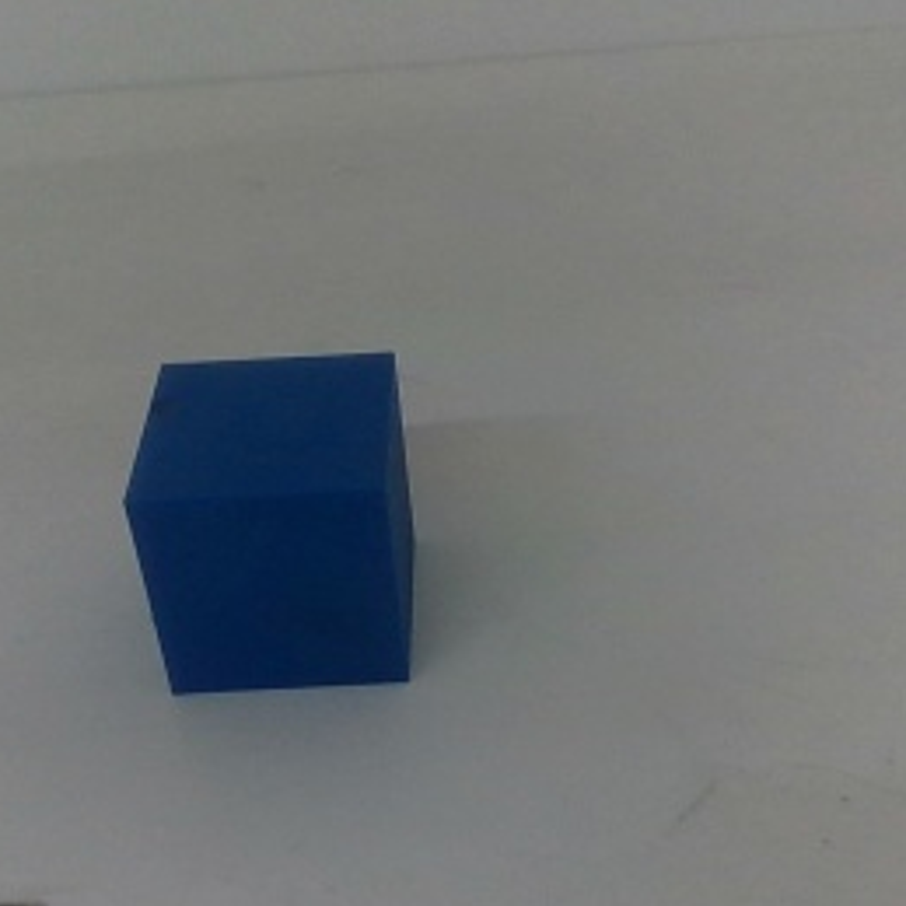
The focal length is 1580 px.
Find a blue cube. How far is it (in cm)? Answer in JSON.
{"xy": [274, 519], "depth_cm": 30.3}
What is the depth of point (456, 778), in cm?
31.0
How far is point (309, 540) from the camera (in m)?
0.31
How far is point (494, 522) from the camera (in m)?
0.38
